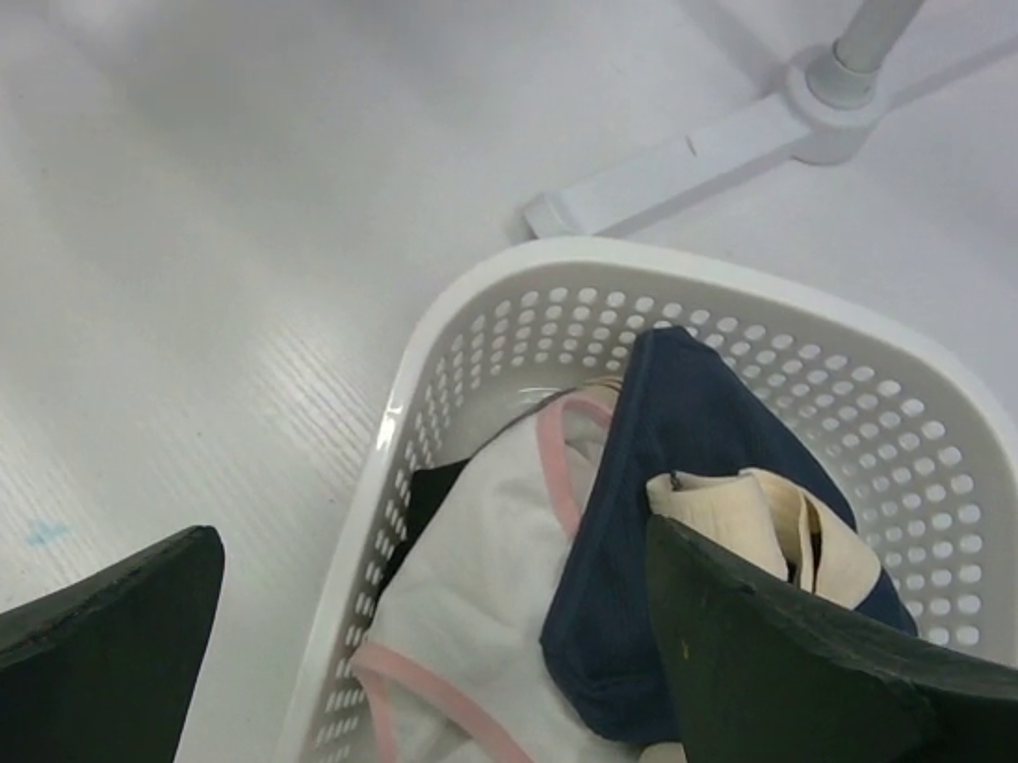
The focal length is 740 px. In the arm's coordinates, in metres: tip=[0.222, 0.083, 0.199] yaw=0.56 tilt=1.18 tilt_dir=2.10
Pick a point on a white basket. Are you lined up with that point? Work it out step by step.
White basket: pixel (926, 457)
Where the gripper would land if it went straight down: (421, 588)
Offset right in the image ≈ 0.206 m
Offset up in the image ≈ 0.055 m
Image right, in the arm's axes = (cos(yaw), sin(yaw)) = (cos(0.56), sin(0.56)) = (0.847, 0.531)
Image up, in the arm's axes = (-sin(yaw), cos(yaw)) = (-0.531, 0.847)
Move = offset right × image right + offset up × image up = 0.206 × (0.847, 0.531) + 0.055 × (-0.531, 0.847) = (0.145, 0.156) m
New position = tip + move = (0.222, 0.083) + (0.145, 0.156) = (0.367, 0.239) m
Length of the move = √(0.145² + 0.156²) = 0.213 m
Lined up (within 0.02 m)? 0.213 ≥ 0.02, so no
